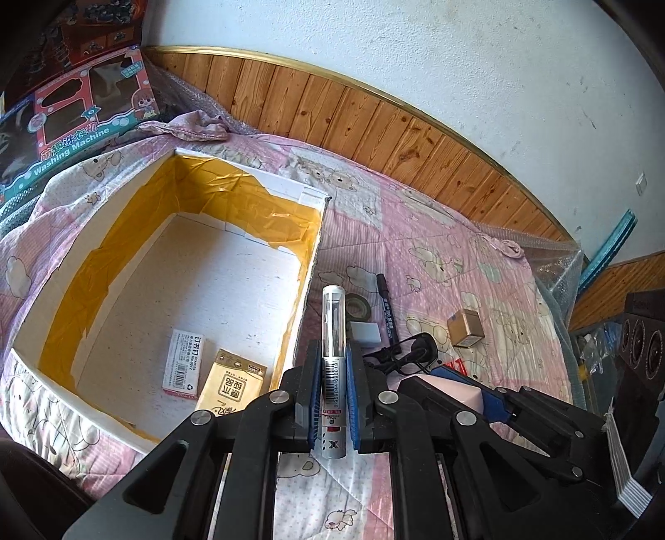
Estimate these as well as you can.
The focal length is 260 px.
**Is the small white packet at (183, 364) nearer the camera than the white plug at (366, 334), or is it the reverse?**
The small white packet is in front.

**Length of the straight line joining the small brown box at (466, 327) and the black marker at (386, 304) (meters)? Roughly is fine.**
Estimated: 0.14 meters.

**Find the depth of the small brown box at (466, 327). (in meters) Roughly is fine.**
0.37 meters or so.

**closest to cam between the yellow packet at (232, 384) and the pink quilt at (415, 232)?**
The yellow packet is nearer.

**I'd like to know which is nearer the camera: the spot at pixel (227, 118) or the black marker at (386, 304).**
The black marker at (386, 304) is closest.

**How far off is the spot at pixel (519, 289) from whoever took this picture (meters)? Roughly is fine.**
Around 0.64 meters.

